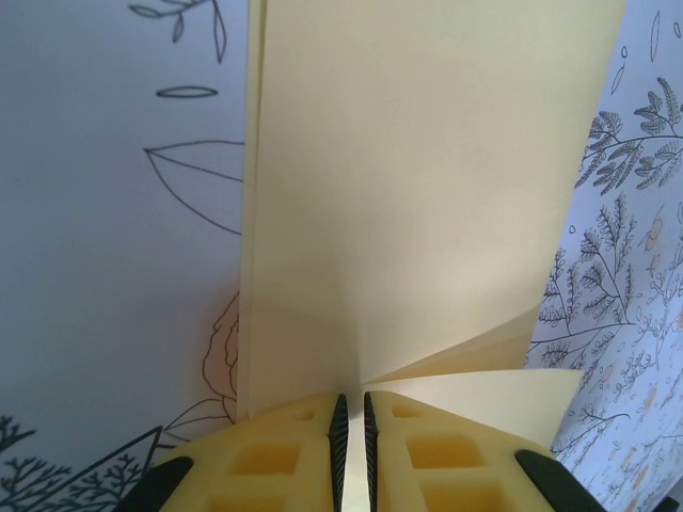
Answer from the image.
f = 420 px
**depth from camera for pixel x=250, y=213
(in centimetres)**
6.7 centimetres, roughly.

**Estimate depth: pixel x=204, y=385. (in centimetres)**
About 7.2 centimetres from the camera.

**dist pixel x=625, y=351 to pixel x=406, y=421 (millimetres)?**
Roughly 174 millimetres.

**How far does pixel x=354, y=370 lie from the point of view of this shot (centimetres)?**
9.3 centimetres or so.

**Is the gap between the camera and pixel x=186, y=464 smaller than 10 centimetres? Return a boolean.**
True

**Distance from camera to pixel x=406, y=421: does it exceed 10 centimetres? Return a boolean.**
False

